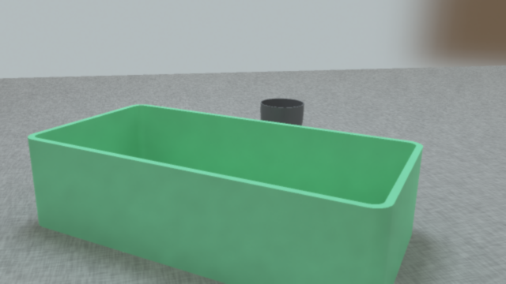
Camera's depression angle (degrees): 17
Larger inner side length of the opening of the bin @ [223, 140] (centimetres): 25.4
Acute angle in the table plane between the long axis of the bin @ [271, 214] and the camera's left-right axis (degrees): 26
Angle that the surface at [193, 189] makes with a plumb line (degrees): 0
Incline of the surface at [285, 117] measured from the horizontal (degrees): 88
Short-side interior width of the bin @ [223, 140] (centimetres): 12.2
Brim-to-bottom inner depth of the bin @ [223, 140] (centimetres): 6.5
